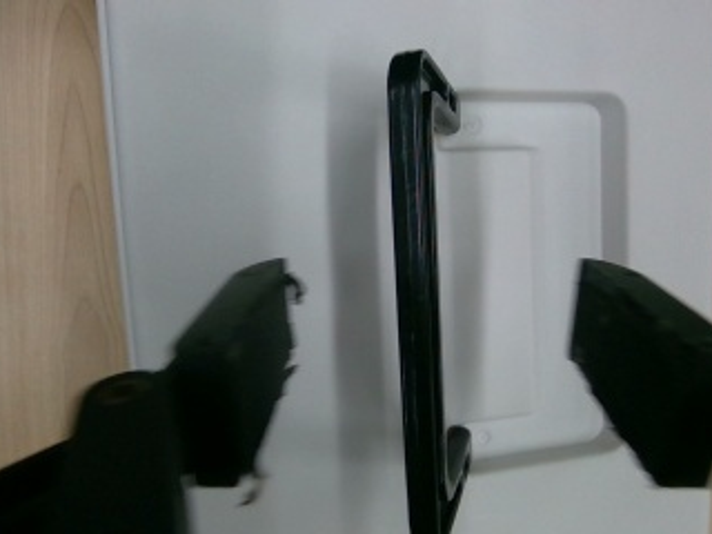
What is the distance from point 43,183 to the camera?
10.09 inches

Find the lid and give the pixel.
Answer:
[245, 134]

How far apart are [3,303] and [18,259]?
2.4 centimetres

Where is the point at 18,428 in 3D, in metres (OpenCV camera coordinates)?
(-0.175, 0.084, 0.265)

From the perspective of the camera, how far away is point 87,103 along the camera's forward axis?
0.256 meters

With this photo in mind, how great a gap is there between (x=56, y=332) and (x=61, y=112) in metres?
0.113

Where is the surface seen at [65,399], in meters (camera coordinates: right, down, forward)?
(-0.152, 0.070, 0.266)

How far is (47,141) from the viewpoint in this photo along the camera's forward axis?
0.836 ft

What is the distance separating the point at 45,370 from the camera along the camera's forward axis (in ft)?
0.865

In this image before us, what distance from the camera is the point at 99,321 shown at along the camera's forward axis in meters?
0.265

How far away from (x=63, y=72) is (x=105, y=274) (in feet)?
0.340

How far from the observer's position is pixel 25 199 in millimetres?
256

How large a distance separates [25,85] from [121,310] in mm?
121

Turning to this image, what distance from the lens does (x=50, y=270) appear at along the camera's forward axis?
260mm

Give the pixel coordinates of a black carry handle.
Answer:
(417, 223)

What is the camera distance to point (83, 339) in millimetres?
264
